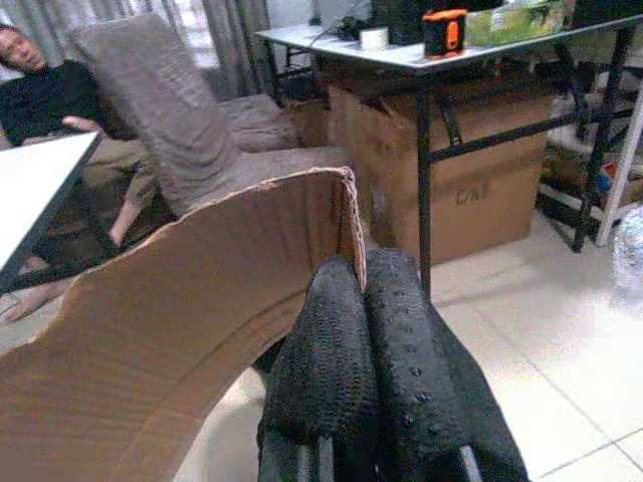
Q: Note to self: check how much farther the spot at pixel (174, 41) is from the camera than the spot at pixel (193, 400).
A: about 40.5in
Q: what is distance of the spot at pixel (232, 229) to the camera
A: about 5.9in
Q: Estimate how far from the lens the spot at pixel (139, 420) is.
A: about 6.7in
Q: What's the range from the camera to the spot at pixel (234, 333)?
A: about 7.5in
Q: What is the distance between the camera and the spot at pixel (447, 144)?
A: about 46.4in
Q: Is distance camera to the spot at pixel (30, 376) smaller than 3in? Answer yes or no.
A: no
